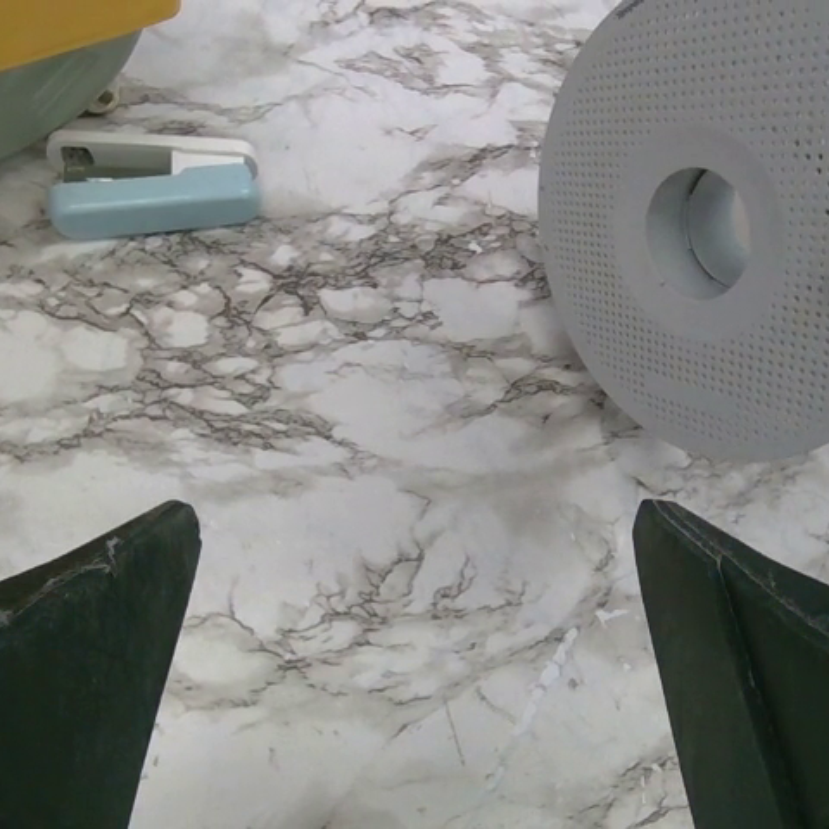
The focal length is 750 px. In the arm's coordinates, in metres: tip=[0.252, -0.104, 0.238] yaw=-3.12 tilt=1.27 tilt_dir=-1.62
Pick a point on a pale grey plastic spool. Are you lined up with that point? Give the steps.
Pale grey plastic spool: pixel (762, 90)
Where the gripper would land if lowered straight down: (325, 643)
Offset right in the image ≈ 0.127 m
Offset up in the image ≈ 0.170 m
Image right, in the arm's axes = (cos(yaw), sin(yaw)) = (cos(-3.12), sin(-3.12)) = (-1.000, -0.022)
Image up, in the arm's axes = (-sin(yaw), cos(yaw)) = (0.022, -1.000)
Move = offset right × image right + offset up × image up = 0.127 × (-1.000, -0.022) + 0.170 × (0.022, -1.000) = (-0.123, -0.173) m
Goal = tip + move = (0.252, -0.104) + (-0.123, -0.173) = (0.129, -0.277) m
Distance to move = √((-0.123)² + (-0.173)²) = 0.212 m
Lined up (within 0.02 m)? 0.212 ≥ 0.02, so no
